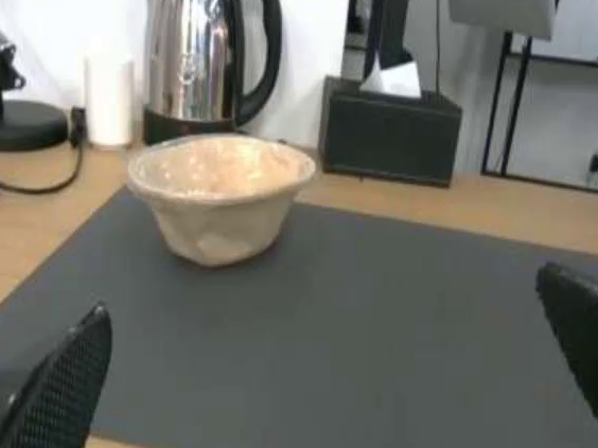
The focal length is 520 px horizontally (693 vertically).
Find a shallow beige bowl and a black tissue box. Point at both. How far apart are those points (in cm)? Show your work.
Shallow beige bowl: pixel (199, 207), depth ~ 43.4 cm
Black tissue box: pixel (375, 135), depth ~ 77.2 cm
Gap in the image plane ~ 23.5 cm
Depth gap = 77.2 - 43.4 = 33.8 cm
Straight-line distance = sqrt(gap in the image plane**2 + depth gap**2) = sqrt(23.5**2 + 33.8**2) = 41.2 cm
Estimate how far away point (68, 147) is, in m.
0.75
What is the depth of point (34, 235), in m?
0.51
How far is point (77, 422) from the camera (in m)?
0.10
